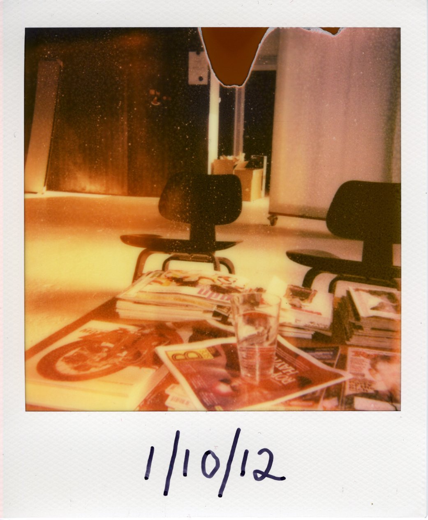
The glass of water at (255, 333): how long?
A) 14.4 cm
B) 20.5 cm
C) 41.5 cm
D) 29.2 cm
A)
